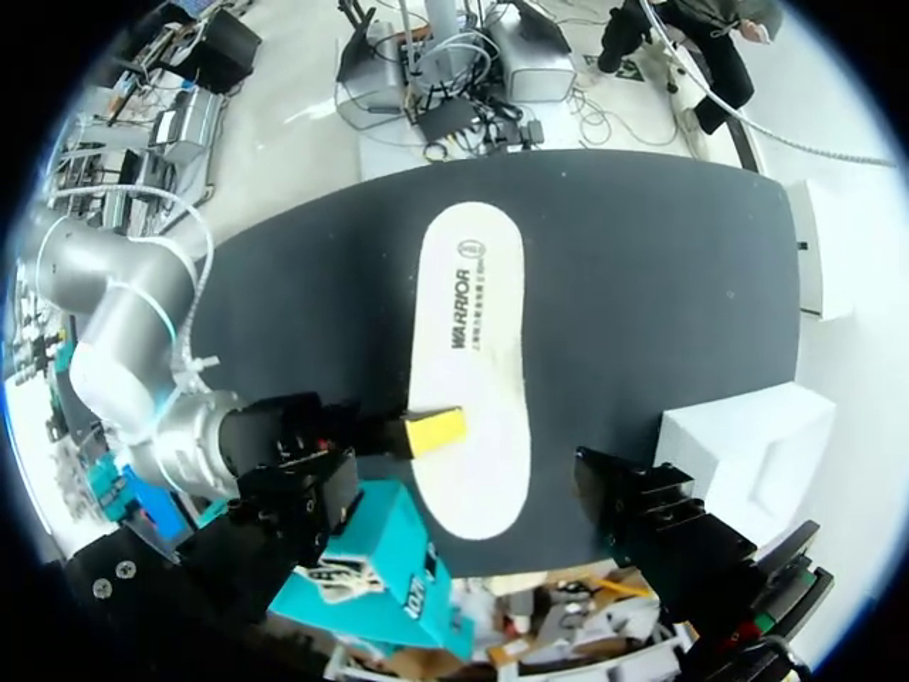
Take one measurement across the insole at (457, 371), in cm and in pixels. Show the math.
Real span: about 7.1 cm
Endpoints: (411, 373), (521, 369)
Apparent span = sqrt((521 - 411)^2 + (373 - 369)^2) = 110 px
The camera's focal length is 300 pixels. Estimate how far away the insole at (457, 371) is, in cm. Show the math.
Depth = focal length * real span / apparent span = 300 * 7.1 / 110 = 19.4 cm
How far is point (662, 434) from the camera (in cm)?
35.7
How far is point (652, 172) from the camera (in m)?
0.288
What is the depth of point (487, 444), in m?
0.197
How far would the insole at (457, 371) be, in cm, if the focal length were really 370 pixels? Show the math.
Depth = focal length * real span / apparent span = 370 * 7.1 / 110 = 23.9 cm
